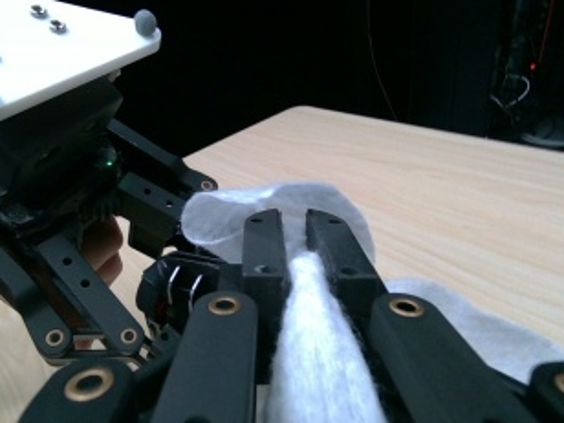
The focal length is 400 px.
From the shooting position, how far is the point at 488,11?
143.4cm

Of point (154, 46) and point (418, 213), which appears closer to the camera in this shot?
point (154, 46)

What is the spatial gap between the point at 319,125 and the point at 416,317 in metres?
0.57

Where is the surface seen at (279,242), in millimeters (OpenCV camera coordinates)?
(-1, 7, 90)

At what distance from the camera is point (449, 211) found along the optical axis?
0.39 metres

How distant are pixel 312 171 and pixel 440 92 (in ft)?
4.23

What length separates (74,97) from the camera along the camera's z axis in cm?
11.5

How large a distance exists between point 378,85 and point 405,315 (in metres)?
1.54

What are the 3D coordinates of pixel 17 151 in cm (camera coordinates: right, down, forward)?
(-7.3, -1.7, 10.4)

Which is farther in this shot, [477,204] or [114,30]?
[477,204]

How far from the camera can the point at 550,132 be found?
5.540 ft

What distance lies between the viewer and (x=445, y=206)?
397 mm

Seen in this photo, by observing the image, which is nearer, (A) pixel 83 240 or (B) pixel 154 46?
(B) pixel 154 46

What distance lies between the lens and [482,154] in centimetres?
47.3

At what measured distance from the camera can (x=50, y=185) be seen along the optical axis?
13.5 centimetres

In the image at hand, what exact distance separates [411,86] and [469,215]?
1.35 metres

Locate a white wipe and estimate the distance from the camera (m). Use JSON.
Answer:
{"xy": [312, 357], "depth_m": 0.068}

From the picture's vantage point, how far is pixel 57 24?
0.331ft
